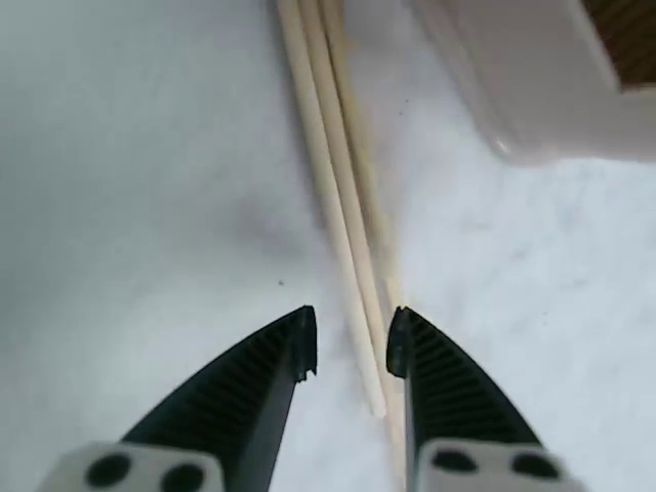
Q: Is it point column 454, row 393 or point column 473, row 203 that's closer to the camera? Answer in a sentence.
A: Between point column 454, row 393 and point column 473, row 203, the one more in the foreground is point column 454, row 393.
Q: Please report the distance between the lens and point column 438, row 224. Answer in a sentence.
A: Point column 438, row 224 has a depth from the camera of 6.9 inches.
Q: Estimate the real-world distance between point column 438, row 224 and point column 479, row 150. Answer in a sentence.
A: The straight-line distance between point column 438, row 224 and point column 479, row 150 is 1.2 inches.
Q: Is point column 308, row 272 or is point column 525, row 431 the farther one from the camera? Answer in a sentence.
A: Seen from the camera, of point column 308, row 272 and point column 525, row 431 the further one is point column 308, row 272.
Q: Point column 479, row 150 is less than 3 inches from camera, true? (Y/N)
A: N
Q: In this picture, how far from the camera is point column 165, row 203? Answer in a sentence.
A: The range from the camera to point column 165, row 203 is 6.0 inches.
